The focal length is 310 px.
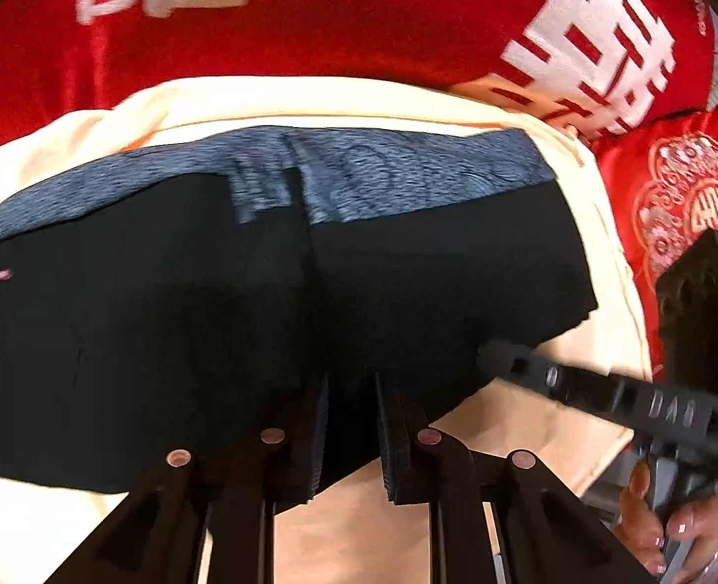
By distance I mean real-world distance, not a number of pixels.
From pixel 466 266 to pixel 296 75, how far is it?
0.200 metres

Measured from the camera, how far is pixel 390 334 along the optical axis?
163 mm

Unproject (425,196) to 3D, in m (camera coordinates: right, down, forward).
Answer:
(0.042, -0.061, 0.185)

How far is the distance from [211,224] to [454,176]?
156 mm

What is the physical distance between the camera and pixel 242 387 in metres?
0.141

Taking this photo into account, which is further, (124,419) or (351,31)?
(351,31)

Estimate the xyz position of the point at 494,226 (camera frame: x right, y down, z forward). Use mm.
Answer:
(96, -46, 199)

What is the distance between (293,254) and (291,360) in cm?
5.5

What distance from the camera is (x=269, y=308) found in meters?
0.151

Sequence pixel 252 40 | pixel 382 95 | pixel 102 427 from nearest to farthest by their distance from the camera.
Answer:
pixel 102 427, pixel 252 40, pixel 382 95

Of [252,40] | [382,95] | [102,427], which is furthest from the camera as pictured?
[382,95]

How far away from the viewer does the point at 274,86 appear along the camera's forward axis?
0.635ft

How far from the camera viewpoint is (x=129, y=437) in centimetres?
11.7

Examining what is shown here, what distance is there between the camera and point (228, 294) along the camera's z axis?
14.7cm

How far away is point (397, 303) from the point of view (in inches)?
6.61

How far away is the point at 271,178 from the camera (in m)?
0.161

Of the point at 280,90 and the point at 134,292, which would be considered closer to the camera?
the point at 134,292

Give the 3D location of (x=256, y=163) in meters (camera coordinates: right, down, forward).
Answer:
(-0.059, -0.075, 0.159)

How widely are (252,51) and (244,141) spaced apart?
0.092 metres

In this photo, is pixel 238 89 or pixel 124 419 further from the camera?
pixel 238 89

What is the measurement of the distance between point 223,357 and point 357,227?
0.101 meters

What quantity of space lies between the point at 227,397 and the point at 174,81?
22.8 cm

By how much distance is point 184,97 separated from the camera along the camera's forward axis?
168 millimetres
